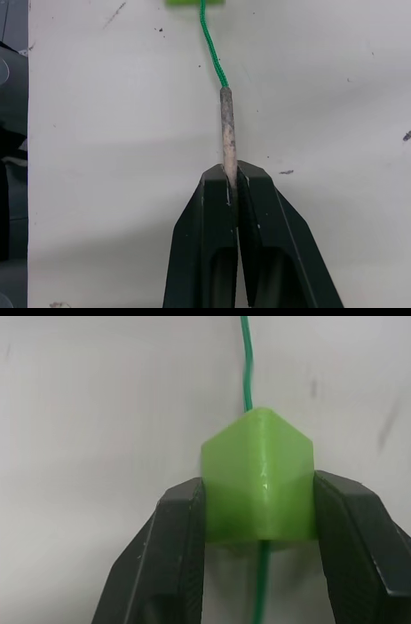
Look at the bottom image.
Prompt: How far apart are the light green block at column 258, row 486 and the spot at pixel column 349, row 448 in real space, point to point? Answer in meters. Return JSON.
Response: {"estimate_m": 0.04}

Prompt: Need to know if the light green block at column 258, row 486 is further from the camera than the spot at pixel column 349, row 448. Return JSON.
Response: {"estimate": false}

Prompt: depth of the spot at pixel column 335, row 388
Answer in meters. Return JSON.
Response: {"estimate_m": 0.11}

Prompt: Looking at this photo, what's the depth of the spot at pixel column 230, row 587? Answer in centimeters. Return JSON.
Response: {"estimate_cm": 9}

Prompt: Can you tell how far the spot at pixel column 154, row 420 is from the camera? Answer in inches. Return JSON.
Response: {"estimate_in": 5}

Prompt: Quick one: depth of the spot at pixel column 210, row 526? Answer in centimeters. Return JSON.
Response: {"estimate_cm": 9}

